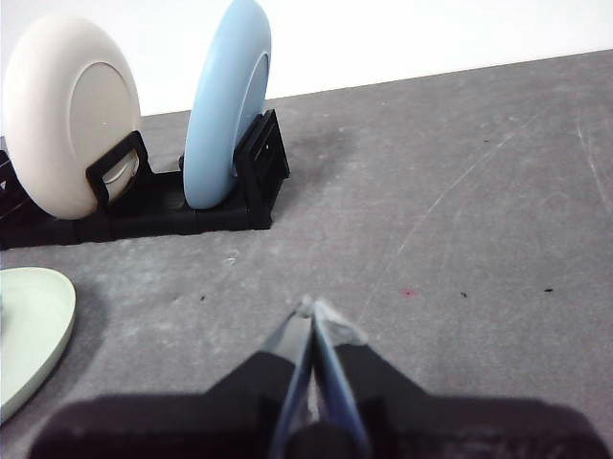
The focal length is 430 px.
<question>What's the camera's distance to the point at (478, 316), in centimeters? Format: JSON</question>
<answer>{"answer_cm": 27.6}</answer>
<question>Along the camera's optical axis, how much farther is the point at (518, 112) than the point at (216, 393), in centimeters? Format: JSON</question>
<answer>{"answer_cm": 44.7}</answer>
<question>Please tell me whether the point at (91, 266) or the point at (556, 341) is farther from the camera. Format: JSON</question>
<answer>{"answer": "point at (91, 266)"}</answer>
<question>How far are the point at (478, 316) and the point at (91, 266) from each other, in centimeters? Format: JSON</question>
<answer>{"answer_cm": 34.2}</answer>
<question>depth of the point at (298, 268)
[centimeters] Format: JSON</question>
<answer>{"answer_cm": 35.0}</answer>
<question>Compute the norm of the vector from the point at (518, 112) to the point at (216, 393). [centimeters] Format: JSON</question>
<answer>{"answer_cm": 54.6}</answer>
